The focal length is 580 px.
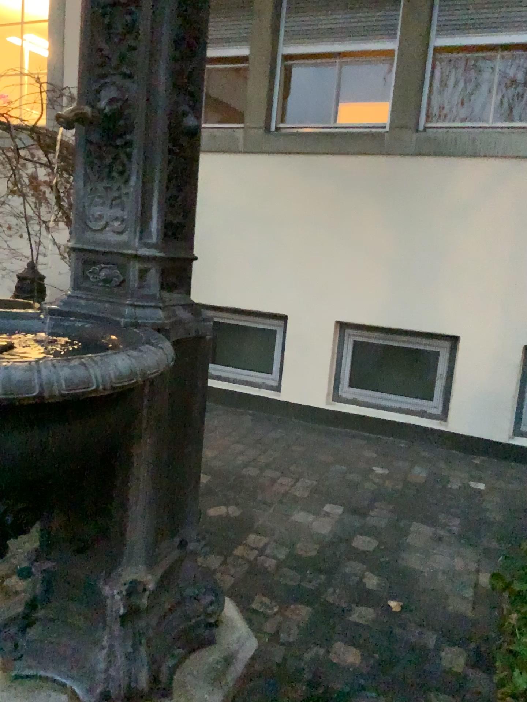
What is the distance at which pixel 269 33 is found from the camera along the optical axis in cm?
369

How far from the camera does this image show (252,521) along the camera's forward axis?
251 cm

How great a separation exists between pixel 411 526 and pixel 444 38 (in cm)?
272

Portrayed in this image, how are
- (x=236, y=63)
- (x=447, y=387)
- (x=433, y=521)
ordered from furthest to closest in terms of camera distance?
(x=236, y=63)
(x=447, y=387)
(x=433, y=521)

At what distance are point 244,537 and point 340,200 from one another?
7.18 ft

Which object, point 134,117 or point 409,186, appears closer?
point 134,117

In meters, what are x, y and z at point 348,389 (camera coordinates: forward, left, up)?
(3.84, -0.57, -0.30)

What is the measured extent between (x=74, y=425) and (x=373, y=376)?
302 centimetres

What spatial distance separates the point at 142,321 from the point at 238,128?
2.90 meters

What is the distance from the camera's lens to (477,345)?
3.42 m

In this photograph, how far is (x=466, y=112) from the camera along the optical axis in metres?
3.41

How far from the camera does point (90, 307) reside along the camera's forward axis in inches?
53.5

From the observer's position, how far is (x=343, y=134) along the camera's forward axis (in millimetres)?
3586

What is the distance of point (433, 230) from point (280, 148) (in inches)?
43.6

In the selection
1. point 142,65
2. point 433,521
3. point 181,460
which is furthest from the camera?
point 433,521

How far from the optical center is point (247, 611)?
6.28ft

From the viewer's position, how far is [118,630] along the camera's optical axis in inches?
55.4

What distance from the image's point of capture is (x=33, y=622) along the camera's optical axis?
1.51 metres

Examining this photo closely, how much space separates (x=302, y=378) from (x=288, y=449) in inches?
26.2

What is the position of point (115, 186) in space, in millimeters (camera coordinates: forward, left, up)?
(1341, 339, 362)

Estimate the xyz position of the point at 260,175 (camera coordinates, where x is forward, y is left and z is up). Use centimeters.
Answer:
(381, 1, 110)

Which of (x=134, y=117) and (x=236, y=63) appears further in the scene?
(x=236, y=63)
